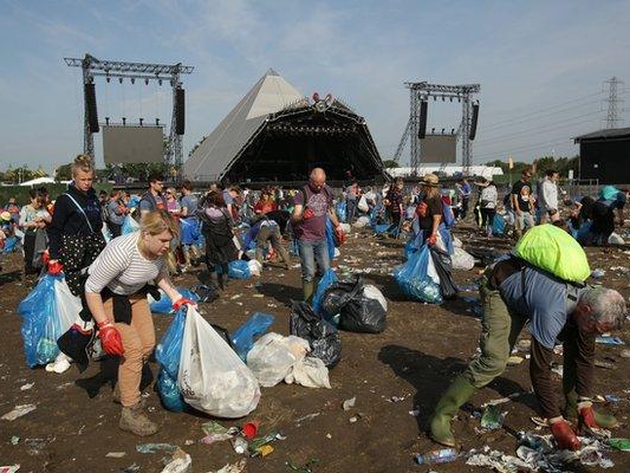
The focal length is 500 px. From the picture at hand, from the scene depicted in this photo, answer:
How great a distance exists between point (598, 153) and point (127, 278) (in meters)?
38.4

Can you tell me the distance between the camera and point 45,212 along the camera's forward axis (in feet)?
24.5

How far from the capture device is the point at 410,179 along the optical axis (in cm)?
3293

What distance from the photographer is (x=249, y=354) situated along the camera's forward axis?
13.2ft

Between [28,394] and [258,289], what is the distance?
387 cm

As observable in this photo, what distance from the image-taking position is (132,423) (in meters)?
3.24

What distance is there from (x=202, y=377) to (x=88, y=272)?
1043 mm

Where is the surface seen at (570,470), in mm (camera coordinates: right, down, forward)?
(1407, 1287, 2743)

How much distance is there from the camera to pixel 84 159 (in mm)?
4231

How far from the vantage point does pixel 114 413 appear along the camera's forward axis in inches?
142

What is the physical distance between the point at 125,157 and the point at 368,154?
15.5 m

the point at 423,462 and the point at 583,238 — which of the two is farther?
the point at 583,238

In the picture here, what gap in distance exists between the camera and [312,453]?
3.05 meters

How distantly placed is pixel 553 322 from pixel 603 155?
3718 cm

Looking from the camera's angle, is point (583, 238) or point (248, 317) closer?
point (248, 317)

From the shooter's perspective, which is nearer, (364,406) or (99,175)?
(364,406)

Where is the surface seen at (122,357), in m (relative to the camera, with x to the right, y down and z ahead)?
(-1.24, 0.78, 3.18)

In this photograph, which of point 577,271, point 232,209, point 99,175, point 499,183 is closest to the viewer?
point 577,271

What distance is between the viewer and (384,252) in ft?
35.6

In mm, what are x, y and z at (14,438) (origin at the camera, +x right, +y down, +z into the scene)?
(-2003, 1344, 3305)

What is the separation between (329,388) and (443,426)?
1131 millimetres

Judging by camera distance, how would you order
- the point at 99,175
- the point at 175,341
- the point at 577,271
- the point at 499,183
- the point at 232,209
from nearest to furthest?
the point at 577,271 → the point at 175,341 → the point at 232,209 → the point at 499,183 → the point at 99,175

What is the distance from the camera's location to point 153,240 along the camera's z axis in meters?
2.95
